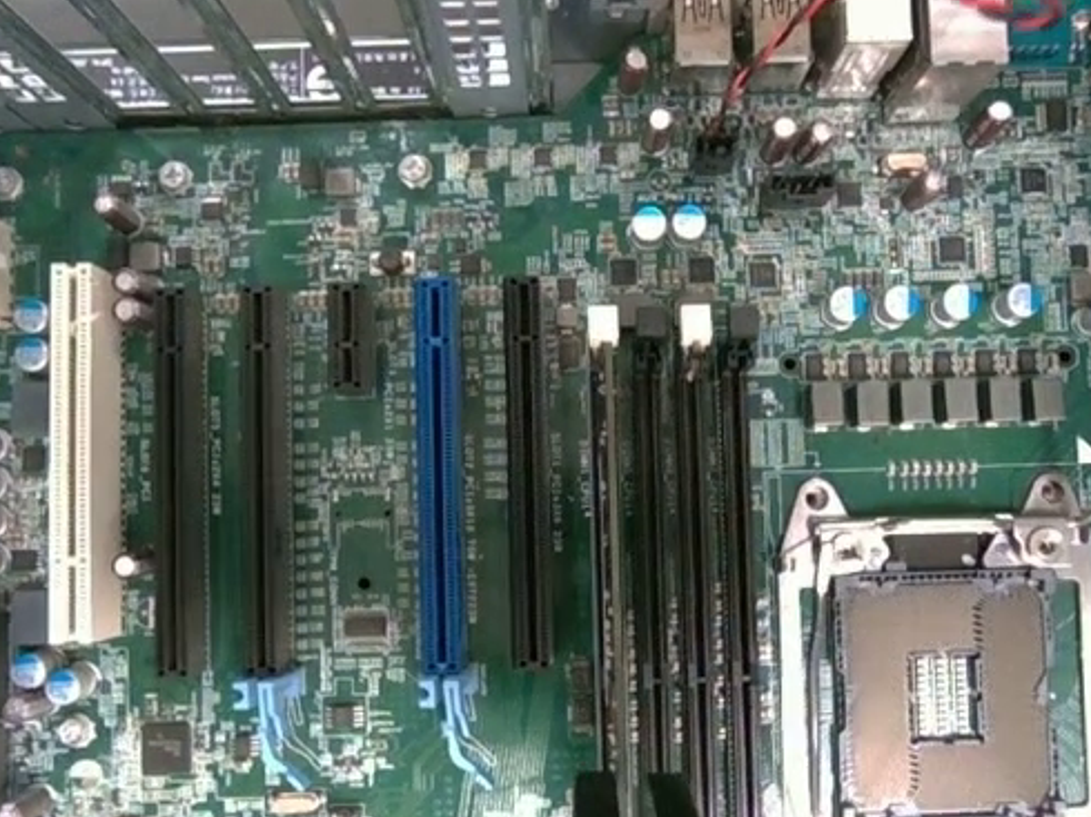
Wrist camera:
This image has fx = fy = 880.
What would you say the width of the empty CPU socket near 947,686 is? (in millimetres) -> 46
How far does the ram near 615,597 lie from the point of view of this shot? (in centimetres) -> 20
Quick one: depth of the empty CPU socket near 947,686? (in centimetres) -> 20
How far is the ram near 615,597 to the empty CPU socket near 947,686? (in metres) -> 0.08
